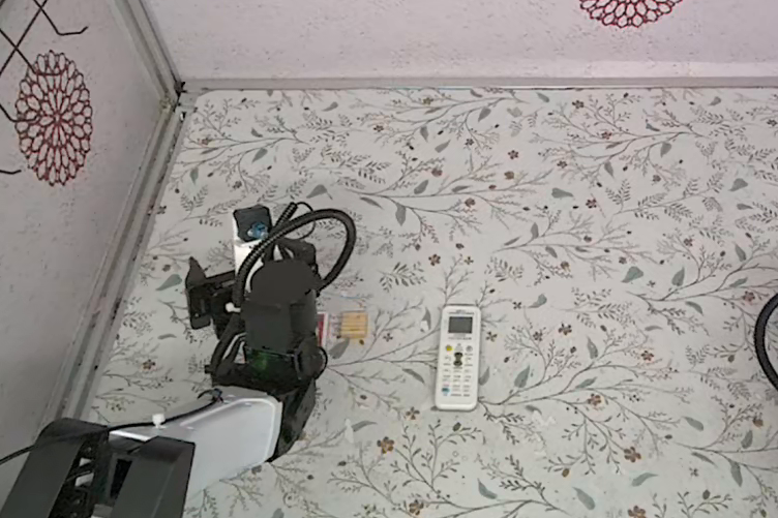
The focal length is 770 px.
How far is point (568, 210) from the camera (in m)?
1.082
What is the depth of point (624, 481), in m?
0.850
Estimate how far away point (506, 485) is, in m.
0.844
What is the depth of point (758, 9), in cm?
118.9
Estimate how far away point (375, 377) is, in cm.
91.9
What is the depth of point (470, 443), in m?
0.872
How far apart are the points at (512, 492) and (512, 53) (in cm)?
67.6
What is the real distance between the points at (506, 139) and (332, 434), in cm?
49.2
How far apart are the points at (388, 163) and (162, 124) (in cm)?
40.7
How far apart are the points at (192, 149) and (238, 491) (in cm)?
52.2
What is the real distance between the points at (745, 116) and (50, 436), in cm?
100.9
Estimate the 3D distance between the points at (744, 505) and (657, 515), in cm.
9.6
